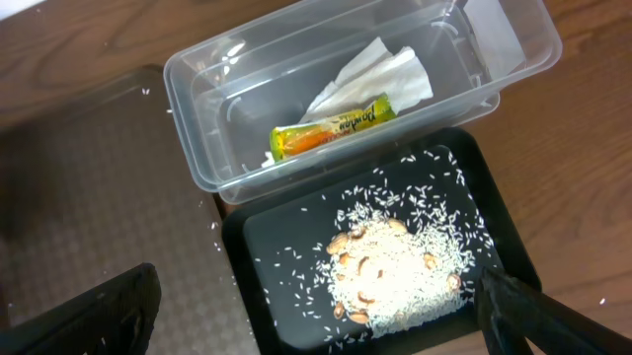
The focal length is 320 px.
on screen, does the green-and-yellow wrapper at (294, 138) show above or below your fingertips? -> Above
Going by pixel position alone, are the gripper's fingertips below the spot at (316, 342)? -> No
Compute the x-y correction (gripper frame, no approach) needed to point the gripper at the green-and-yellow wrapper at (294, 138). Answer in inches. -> 0.8 in to the left and 1.2 in down
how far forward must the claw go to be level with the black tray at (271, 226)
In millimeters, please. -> Approximately 229 mm
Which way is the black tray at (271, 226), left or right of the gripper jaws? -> Left
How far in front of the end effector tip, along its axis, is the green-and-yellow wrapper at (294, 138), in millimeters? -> Approximately 244 mm
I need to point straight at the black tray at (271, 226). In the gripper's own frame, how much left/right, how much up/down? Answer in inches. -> 1.9 in to the left and 5.0 in down
